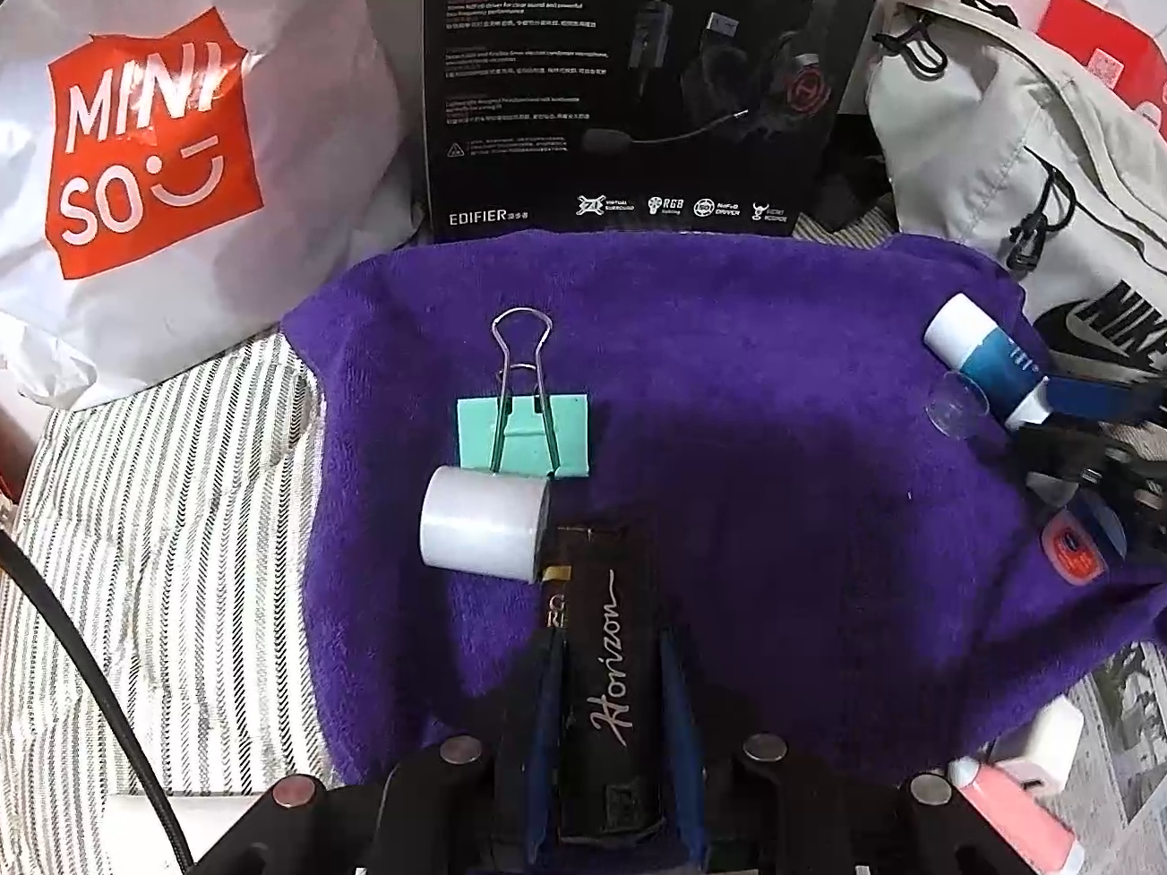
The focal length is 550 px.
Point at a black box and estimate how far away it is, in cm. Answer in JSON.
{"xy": [610, 671], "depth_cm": 11.2}
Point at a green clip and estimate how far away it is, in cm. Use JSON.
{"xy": [525, 438], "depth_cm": 17.1}
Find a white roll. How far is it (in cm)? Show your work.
Position in the image: (484, 523)
Opposite edges: (421, 513), (540, 531)
Size in the image = √((540 − 421)² + (531 − 513)²) = 120 px
Actual size ≈ 3.2 cm
Depth = focal length × actual size ÷ size in the image = 550 × 3.2 ÷ 120 = 14.7 cm
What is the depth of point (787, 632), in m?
0.16
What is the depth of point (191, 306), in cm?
15.8
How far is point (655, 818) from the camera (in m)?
0.10
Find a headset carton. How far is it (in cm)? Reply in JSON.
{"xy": [646, 53], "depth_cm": 18.1}
